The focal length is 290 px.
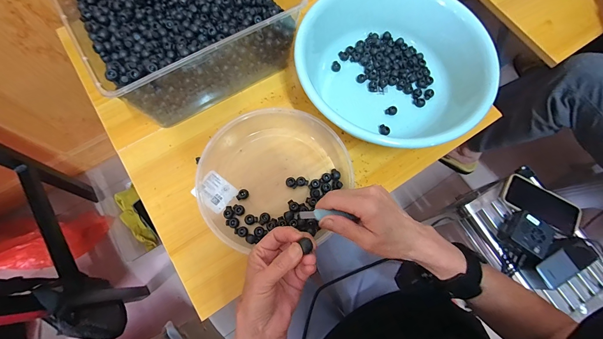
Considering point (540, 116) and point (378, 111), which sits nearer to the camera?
point (378, 111)

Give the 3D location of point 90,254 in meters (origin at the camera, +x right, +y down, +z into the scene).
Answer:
(-0.648, 0.261, 0.897)

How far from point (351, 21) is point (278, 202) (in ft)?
1.134

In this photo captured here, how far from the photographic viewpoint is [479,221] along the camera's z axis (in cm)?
66.5

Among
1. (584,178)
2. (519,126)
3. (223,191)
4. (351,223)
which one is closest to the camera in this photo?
(351,223)

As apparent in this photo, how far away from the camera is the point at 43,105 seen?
70.9 cm

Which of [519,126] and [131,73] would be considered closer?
[131,73]

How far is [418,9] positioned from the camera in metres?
0.505

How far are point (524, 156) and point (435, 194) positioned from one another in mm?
518

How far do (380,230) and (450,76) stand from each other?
1.226 feet

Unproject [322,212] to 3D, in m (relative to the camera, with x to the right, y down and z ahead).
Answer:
(0.022, 0.046, 0.310)

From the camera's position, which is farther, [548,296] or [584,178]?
[584,178]

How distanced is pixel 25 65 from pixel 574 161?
1616 millimetres

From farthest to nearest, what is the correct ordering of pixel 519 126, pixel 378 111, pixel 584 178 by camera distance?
pixel 584 178
pixel 519 126
pixel 378 111

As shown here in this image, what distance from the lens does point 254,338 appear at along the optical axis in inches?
11.14

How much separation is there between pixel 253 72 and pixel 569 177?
1.265m

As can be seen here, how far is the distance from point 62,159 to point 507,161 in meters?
1.679

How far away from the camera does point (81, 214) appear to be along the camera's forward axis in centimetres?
89.7

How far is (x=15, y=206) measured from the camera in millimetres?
886

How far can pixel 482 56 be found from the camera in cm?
47.2

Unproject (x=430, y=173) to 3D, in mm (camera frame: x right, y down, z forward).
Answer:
(450, 14, 1018)

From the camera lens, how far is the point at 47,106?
71.9 centimetres

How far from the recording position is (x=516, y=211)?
2.152ft
